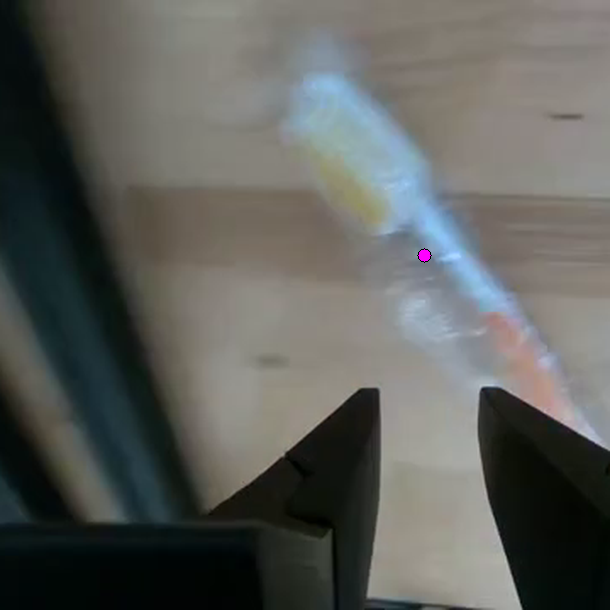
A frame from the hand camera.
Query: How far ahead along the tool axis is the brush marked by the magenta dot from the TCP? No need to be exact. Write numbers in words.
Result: Three centimetres.
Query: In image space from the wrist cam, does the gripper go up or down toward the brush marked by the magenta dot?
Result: Up.
